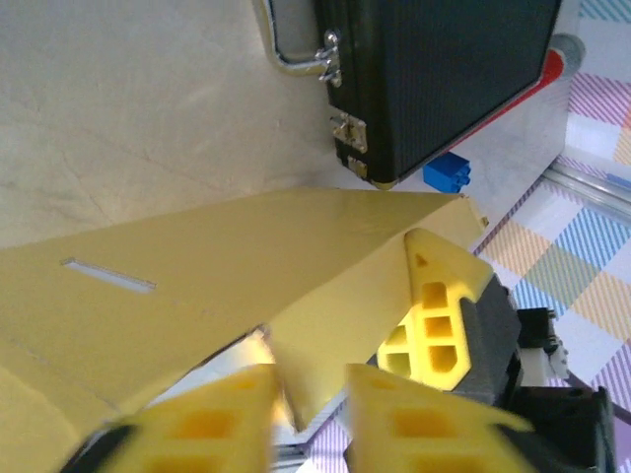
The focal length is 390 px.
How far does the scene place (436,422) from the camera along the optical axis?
0.07 m

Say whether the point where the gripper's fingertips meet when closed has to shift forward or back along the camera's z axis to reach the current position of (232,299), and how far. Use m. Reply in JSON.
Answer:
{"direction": "forward", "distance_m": 0.021}

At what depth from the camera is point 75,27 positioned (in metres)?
0.18

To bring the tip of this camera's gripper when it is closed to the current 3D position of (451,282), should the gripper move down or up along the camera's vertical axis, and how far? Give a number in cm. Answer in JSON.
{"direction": "up", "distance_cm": 1.9}

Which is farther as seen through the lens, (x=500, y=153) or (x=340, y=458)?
(x=340, y=458)

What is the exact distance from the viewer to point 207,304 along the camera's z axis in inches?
4.37

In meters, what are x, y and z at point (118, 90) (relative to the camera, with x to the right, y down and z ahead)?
(-0.103, -0.080, 0.207)

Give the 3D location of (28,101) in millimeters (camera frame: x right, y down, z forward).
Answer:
(-136, -66, 185)

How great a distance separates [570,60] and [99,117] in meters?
0.47

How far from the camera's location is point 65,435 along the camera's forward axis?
0.07 meters

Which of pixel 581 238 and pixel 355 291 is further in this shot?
pixel 581 238

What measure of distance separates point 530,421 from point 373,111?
0.626 ft

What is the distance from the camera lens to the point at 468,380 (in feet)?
0.45

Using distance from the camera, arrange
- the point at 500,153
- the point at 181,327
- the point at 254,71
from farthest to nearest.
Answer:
the point at 500,153 → the point at 254,71 → the point at 181,327

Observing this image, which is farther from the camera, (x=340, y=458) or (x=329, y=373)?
(x=340, y=458)

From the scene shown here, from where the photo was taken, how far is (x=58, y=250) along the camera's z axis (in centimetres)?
18.4

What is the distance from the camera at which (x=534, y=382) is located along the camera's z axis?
0.20 metres

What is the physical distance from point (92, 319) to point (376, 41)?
199 mm

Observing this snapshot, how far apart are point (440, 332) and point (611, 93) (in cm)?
57.5

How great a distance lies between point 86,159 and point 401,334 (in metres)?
0.19

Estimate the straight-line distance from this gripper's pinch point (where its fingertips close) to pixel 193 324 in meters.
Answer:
0.03

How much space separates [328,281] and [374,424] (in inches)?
2.34

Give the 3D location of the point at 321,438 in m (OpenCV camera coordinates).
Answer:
(0.023, 0.391, 0.752)

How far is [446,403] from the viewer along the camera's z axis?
70mm

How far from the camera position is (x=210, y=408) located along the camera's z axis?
7.1 cm

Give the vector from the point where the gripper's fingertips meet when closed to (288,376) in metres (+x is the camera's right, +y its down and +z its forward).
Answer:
(-0.006, 0.001, 0.008)

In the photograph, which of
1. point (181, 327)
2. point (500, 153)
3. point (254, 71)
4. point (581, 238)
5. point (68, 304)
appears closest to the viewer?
point (181, 327)
